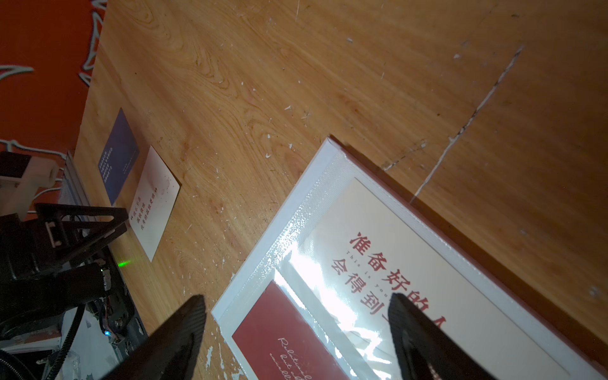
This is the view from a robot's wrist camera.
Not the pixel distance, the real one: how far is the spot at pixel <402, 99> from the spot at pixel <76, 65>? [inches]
24.9
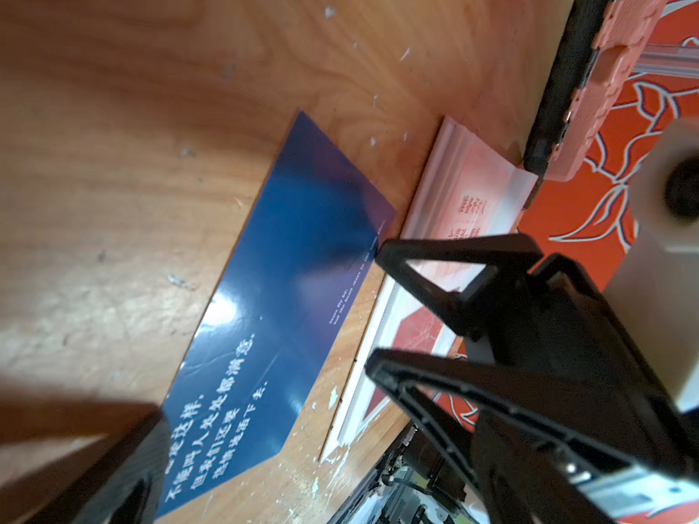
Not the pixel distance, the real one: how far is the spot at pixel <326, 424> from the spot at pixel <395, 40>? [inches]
8.4
